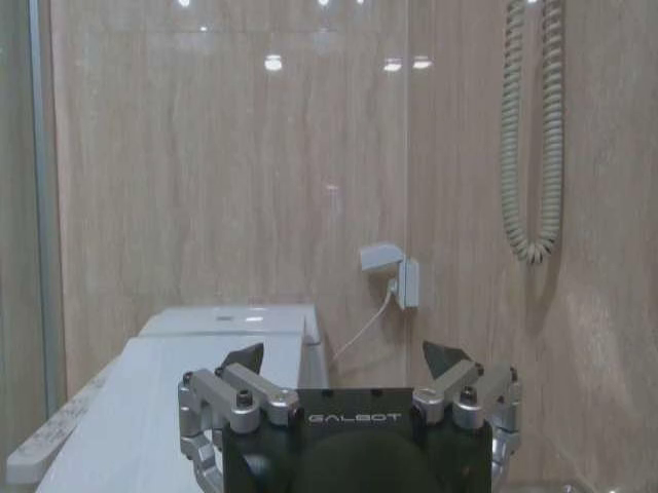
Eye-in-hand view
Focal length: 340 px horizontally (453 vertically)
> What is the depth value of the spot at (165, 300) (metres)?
The spot at (165, 300) has a depth from the camera of 0.998 m.
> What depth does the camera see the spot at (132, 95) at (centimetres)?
The depth of the spot at (132, 95) is 97.2 cm.
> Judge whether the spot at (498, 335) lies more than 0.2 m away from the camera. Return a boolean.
true
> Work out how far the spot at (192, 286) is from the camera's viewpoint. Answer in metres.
In this image, the depth of the spot at (192, 286) is roughly 1.004 m.
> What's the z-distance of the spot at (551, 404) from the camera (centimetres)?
The spot at (551, 404) appears at a camera distance of 32.9 cm.
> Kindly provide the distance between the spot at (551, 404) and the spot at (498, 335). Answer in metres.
The straight-line distance between the spot at (551, 404) and the spot at (498, 335) is 0.116 m.
